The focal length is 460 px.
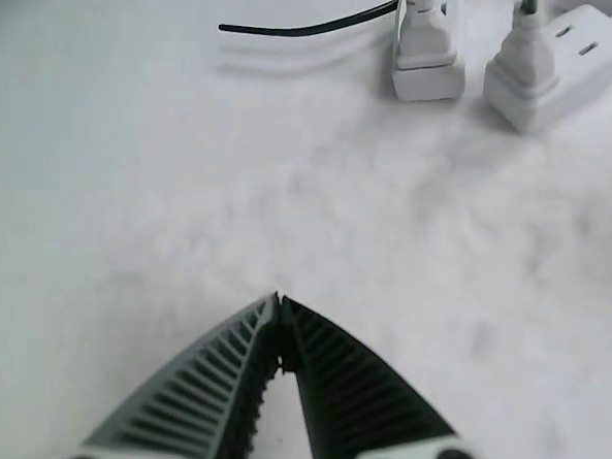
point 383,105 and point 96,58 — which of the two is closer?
point 383,105

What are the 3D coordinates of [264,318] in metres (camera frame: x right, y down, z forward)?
(-0.010, 0.022, 0.114)

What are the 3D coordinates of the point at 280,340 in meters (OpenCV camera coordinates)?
(-0.007, 0.028, 0.119)

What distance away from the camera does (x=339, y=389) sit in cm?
9.6

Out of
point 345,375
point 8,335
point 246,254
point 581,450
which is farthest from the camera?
point 8,335

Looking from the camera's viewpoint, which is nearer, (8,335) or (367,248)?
(367,248)

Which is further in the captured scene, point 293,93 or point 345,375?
point 293,93

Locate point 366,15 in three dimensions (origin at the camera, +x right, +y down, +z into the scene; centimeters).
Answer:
(2.9, -10.1, 22.0)

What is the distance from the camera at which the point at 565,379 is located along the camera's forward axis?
150 millimetres

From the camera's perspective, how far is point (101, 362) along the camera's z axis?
203 mm

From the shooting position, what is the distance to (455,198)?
0.184m

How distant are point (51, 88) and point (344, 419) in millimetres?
290

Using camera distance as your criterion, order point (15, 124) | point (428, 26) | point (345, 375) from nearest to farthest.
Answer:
1. point (345, 375)
2. point (428, 26)
3. point (15, 124)

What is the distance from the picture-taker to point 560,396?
0.486 ft

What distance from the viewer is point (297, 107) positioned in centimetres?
22.6

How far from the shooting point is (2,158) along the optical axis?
279 millimetres

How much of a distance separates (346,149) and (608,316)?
0.117m

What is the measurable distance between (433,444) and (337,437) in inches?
0.67

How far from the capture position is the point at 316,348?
4.23 inches

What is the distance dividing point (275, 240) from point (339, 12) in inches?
5.06

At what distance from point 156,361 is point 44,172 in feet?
0.452

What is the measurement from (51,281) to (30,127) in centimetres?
11.0

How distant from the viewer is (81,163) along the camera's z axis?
0.840 ft
